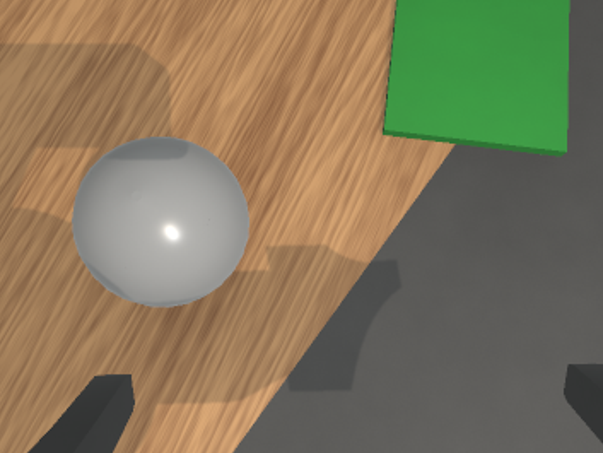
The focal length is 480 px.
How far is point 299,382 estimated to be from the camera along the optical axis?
0.587 feet

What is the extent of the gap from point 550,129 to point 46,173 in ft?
0.686

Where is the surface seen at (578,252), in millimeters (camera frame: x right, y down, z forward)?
(111, 11, 192)

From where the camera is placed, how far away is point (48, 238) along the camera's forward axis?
193 millimetres

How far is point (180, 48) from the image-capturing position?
8.48 inches

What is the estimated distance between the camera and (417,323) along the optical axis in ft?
0.605

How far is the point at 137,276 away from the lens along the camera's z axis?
0.141m

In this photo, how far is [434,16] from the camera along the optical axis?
214 mm

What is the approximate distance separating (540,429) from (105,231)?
0.167 meters

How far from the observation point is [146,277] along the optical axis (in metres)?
0.142

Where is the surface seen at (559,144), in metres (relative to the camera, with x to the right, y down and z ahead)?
(0.105, -0.033, 0.198)

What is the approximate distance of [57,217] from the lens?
195 mm
